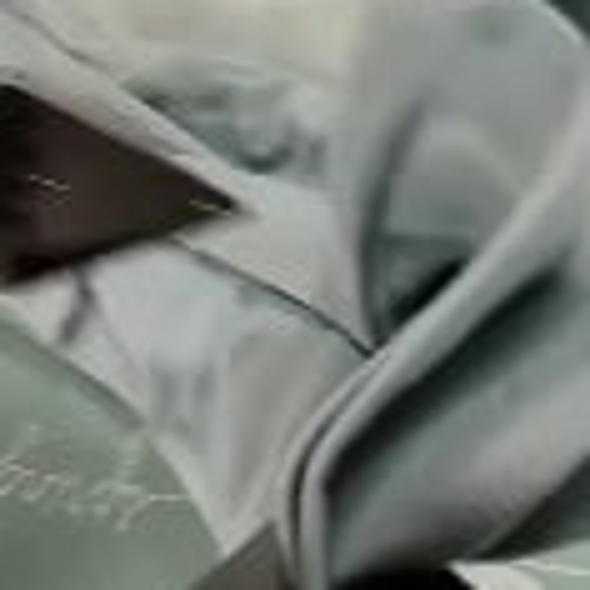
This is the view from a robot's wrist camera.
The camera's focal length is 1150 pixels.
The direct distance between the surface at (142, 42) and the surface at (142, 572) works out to 25.0 cm.
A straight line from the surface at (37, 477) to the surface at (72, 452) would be 2.7 cm long.
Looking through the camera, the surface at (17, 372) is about 58.2 cm away.
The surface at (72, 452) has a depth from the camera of 55.4 cm.
